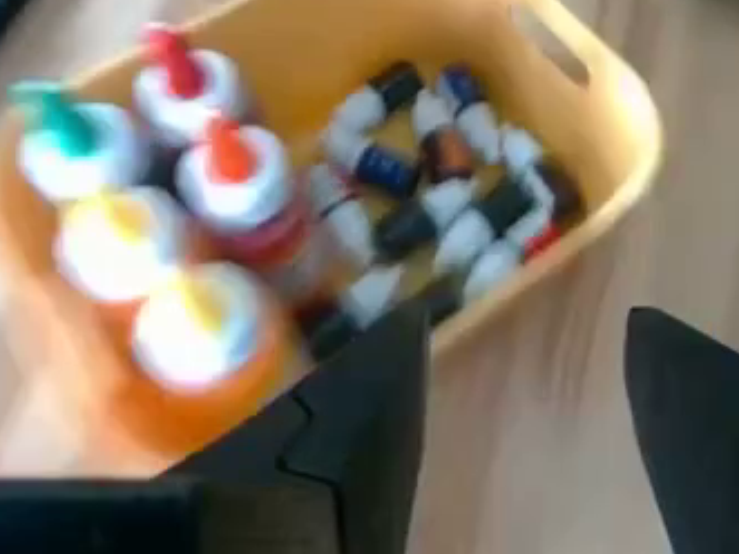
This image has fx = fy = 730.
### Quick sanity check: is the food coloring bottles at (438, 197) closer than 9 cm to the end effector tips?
no

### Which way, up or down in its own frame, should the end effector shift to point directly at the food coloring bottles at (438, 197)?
down

